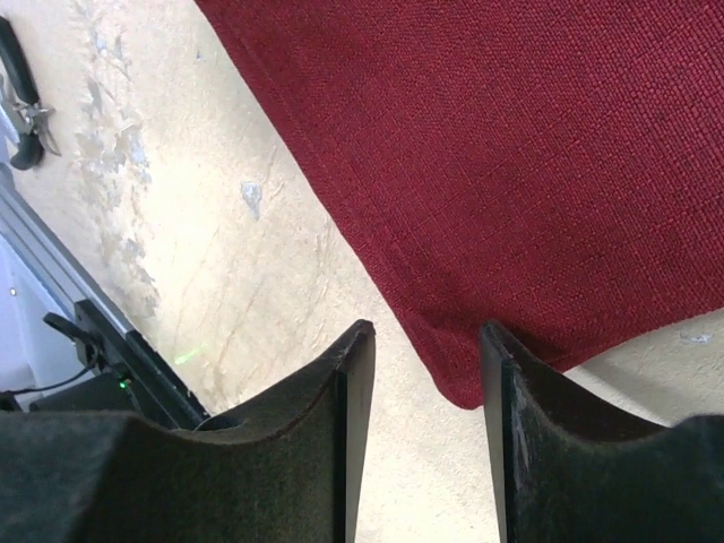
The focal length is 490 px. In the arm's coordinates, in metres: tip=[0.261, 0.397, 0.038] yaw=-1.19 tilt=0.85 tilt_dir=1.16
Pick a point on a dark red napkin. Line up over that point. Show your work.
Dark red napkin: at (596, 166)
Spot straight below the gripper: (453, 315)
Error right in the picture ≈ 0.042 m
Error up in the picture ≈ 0.050 m
Picture right, in the arm's axes = (cos(yaw), sin(yaw)) = (cos(-1.19), sin(-1.19)) = (0.372, -0.928)
Picture up, in the arm's axes = (-sin(yaw), cos(yaw)) = (0.928, 0.372)
Move = error right × picture right + error up × picture up = 0.042 × (0.372, -0.928) + 0.050 × (0.928, 0.372) = (0.062, -0.020) m
Target = tip + move = (0.261, 0.397) + (0.062, -0.020) = (0.323, 0.377) m
Distance to move = √(0.062² + (-0.020)²) = 0.065 m
Lined up to begin with (within 0.02 m)? 0.065 ≥ 0.02, so no
